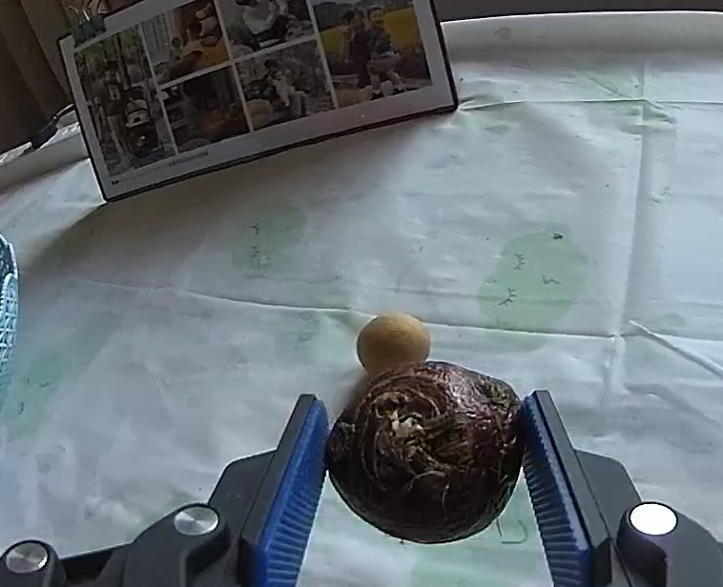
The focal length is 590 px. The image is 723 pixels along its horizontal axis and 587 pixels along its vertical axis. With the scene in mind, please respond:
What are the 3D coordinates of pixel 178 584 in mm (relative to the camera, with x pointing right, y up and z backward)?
(-24, -37, -66)

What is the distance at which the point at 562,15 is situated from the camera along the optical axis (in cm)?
39.0

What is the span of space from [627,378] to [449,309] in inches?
3.23

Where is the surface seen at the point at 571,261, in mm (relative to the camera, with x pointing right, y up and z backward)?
(90, 13, -241)

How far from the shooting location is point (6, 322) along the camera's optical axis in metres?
0.272

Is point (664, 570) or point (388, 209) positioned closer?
point (664, 570)

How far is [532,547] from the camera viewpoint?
161 mm

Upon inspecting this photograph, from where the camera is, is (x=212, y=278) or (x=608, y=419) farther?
(x=212, y=278)

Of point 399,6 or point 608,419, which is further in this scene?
point 399,6

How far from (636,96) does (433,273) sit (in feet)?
0.613

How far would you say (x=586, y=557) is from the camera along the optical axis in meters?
0.070

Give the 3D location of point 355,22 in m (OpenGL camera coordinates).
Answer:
(-0.007, 0.180, -0.362)

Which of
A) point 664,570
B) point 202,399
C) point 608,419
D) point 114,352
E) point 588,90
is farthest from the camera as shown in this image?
point 588,90

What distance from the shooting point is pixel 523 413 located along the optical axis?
112mm

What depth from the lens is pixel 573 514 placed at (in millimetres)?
78

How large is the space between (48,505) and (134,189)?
0.278 metres

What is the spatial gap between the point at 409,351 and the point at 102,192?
1.122 ft

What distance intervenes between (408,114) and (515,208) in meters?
0.138

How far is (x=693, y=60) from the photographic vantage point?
1.093 ft

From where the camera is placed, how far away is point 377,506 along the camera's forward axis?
0.108 metres

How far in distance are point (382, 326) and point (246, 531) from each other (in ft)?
0.477

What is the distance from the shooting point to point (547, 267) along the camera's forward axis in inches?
9.63

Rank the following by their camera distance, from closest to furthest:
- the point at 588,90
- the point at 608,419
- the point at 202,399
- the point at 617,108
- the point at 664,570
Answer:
the point at 664,570
the point at 608,419
the point at 202,399
the point at 617,108
the point at 588,90
